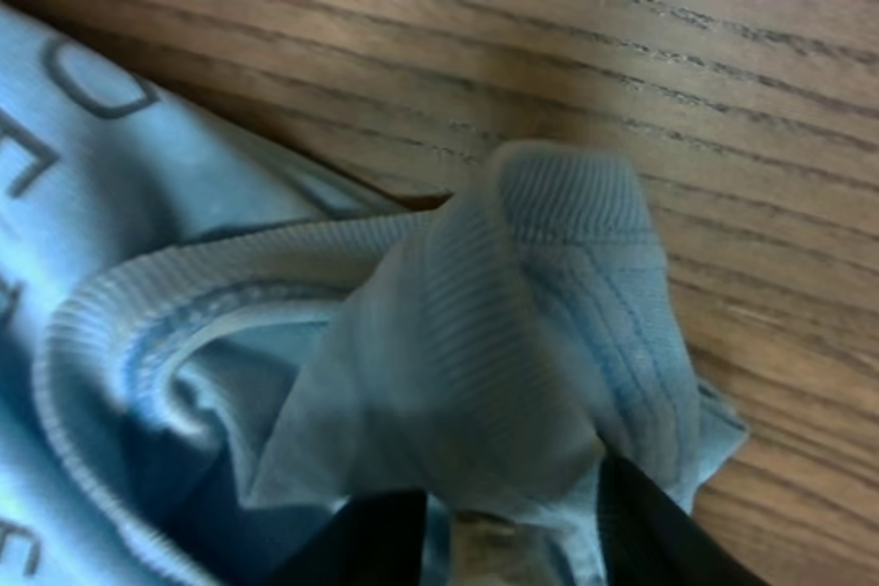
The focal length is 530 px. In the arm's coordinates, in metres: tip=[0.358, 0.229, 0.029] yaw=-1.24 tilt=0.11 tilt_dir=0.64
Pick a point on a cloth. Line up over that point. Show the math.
Cloth: at (284, 347)
Going straight down, the gripper lands at: (508, 484)
Offset right in the image ≈ -0.051 m
Offset up in the image ≈ 0.014 m
Image right, in the arm's axes = (cos(yaw), sin(yaw)) = (cos(-1.24), sin(-1.24)) = (0.325, -0.946)
Image up, in the arm's axes = (-sin(yaw), cos(yaw)) = (0.946, 0.325)
Move = offset right * image right + offset up * image up = -0.051 * (0.325, -0.946) + 0.014 * (0.946, 0.325) = (-0.003, 0.053) m
Goal = tip + move = (0.358, 0.229) + (-0.003, 0.053) = (0.355, 0.282) m
Distance to move = sqrt((-0.003)^2 + 0.053^2) = 0.053 m
Lined up already (within 0.02 m)? 0.053 >= 0.02, so no
